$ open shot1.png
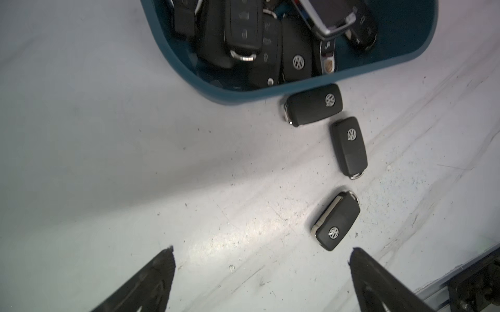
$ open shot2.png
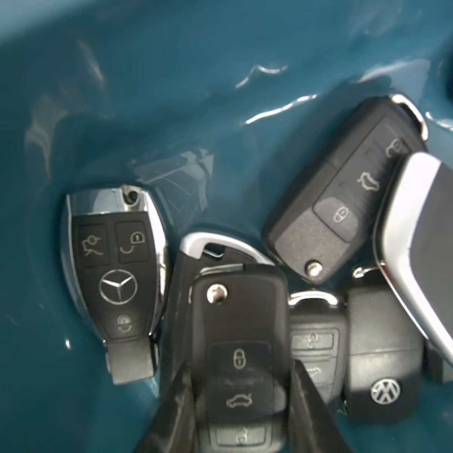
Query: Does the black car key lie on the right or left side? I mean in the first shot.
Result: Right
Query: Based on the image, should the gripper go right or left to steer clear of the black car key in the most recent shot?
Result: Right
